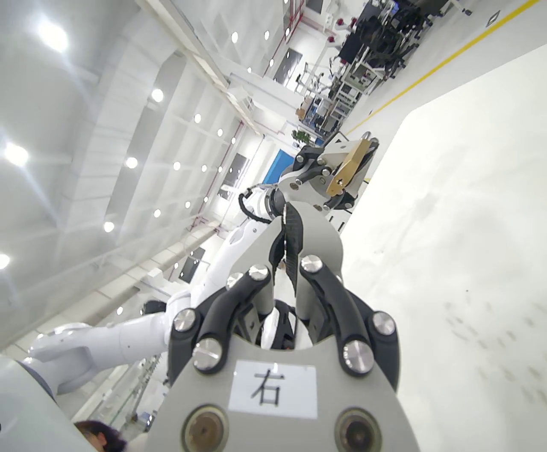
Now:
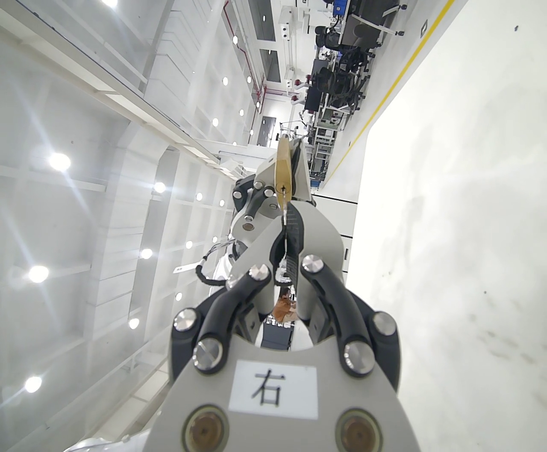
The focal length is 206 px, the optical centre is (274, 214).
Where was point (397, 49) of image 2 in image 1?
[457, 28]
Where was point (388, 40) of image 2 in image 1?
[452, 13]
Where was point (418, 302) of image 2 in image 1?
[399, 281]
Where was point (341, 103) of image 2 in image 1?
[378, 64]
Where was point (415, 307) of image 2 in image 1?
[394, 285]
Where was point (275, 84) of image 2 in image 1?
[314, 14]
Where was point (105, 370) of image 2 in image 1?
[74, 263]
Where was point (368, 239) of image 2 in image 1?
[368, 218]
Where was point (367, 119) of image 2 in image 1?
[398, 92]
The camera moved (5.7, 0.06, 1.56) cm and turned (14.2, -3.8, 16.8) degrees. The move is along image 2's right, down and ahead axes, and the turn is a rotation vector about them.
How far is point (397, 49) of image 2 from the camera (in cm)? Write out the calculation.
Same point in image 1: (457, 28)
Lens distortion: too large to triangulate
Estimated depth ~ 239.3 cm
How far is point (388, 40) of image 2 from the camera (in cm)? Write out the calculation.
Same point in image 1: (452, 13)
Lens distortion: too large to triangulate
Estimated depth ~ 281.9 cm
